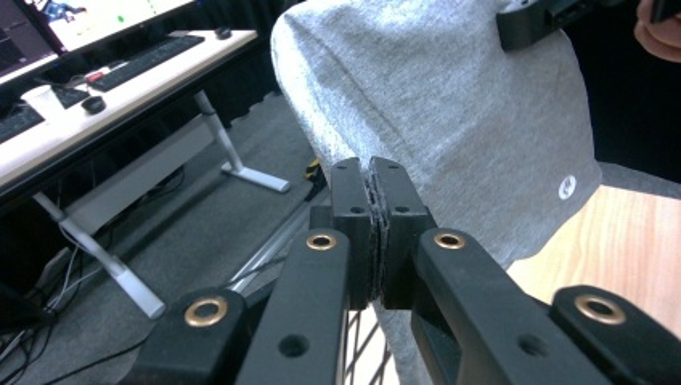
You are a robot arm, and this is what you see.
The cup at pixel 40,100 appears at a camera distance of 97.4 centimetres.
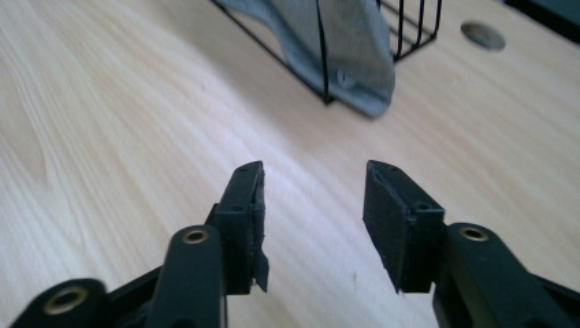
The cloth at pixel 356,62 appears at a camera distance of 21.4 centimetres.
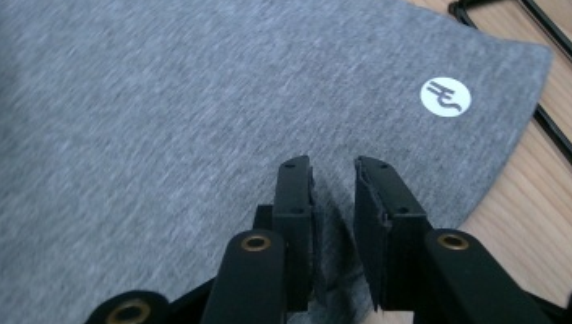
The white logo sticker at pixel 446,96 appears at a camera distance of 13.2 centimetres.
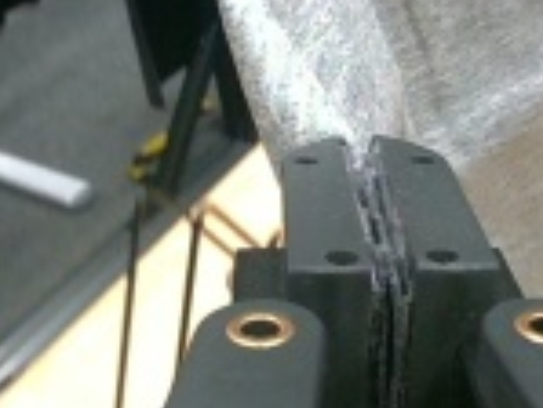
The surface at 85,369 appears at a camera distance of 47.1 centimetres.
